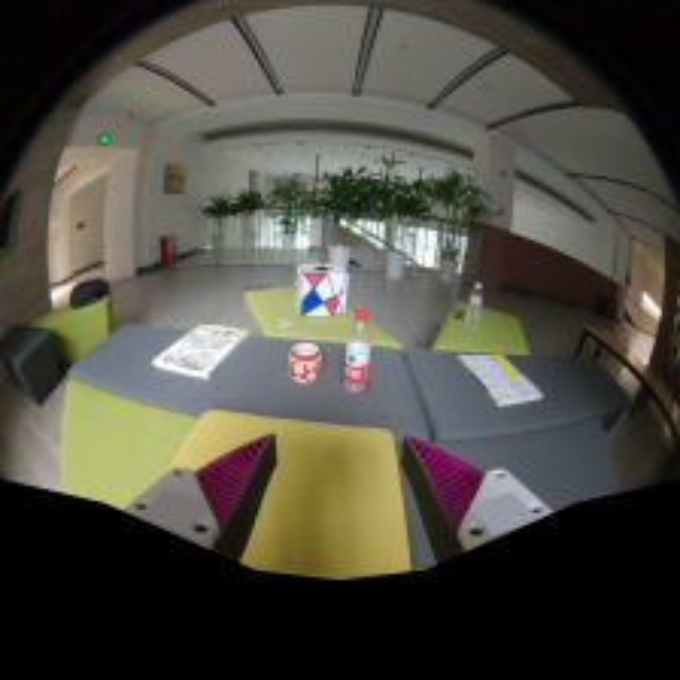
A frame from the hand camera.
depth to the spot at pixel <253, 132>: 4.48 metres
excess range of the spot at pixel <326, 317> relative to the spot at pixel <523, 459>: 0.74 metres
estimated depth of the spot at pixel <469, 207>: 3.54 metres
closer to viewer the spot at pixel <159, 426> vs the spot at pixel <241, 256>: the spot at pixel <159, 426>
